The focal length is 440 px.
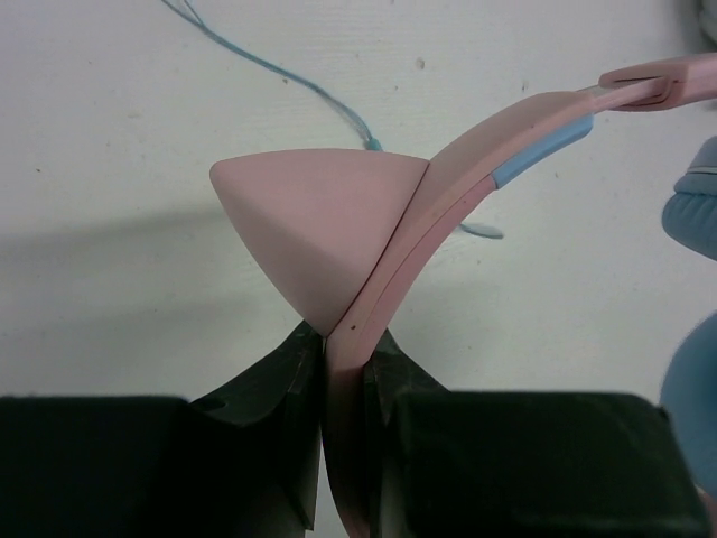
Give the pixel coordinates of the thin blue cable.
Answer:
[291,79]

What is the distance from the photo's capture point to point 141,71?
0.245 meters

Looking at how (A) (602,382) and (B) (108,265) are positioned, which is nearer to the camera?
(B) (108,265)

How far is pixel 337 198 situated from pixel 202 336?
0.634ft

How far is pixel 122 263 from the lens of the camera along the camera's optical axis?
244 millimetres

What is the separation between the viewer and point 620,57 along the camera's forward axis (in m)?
0.362

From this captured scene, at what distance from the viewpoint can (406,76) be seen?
11.76 inches

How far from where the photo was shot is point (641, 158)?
1.222 feet

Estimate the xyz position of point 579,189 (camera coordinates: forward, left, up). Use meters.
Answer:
(0.351, -0.184, 0.065)

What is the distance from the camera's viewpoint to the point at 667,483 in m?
0.028

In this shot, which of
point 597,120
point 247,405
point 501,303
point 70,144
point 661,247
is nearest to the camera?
point 247,405

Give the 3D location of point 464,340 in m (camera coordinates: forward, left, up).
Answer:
(0.319, -0.080, -0.052)

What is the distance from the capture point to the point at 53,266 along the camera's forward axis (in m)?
0.233

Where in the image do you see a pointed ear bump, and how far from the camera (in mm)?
(314, 224), 94 mm

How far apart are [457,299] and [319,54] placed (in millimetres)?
191

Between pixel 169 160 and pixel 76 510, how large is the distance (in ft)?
0.827

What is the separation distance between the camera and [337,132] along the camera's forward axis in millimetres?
284

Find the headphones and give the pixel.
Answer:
(471, 157)

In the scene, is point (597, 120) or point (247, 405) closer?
point (247, 405)

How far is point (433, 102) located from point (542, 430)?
1.007 feet
